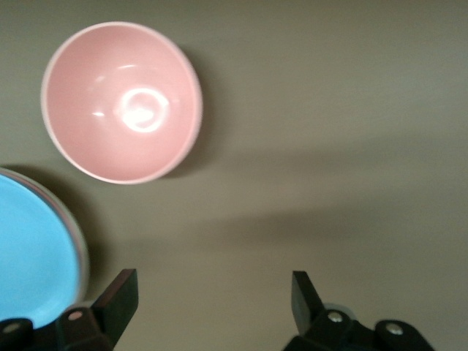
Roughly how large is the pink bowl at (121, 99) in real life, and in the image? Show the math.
True size: about 13.6 cm
Edges: (121, 22), (121, 183)
Size in the image = 183 - 22 = 161 px
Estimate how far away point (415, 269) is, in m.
0.319
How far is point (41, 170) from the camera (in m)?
0.307
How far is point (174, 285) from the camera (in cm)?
32.5
